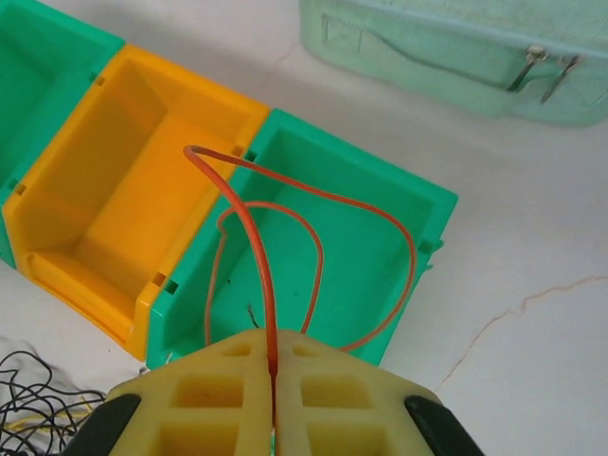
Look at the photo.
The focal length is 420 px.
Figure out the length of the yellow plastic bin at pixel column 103, row 216. Roughly is fine.
7 inches
